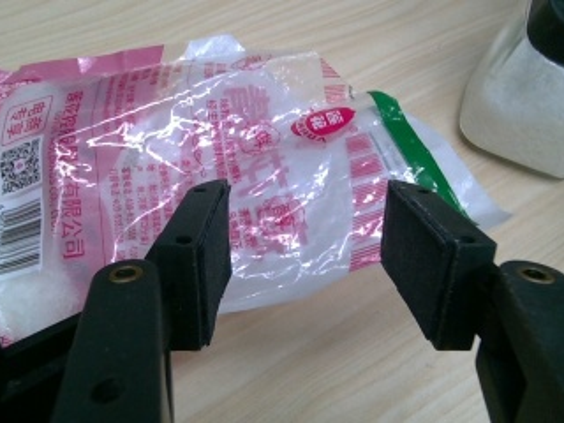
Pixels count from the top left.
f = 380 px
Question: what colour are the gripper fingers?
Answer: The gripper fingers are black.

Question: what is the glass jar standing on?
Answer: The jar is standing on a light wood-grain surface.

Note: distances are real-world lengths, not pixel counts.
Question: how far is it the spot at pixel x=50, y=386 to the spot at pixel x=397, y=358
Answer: 5.6 in

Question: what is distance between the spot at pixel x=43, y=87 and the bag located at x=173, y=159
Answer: 3.3 in

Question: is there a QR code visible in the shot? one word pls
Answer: Yes

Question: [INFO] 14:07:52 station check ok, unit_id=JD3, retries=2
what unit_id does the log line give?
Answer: JD3

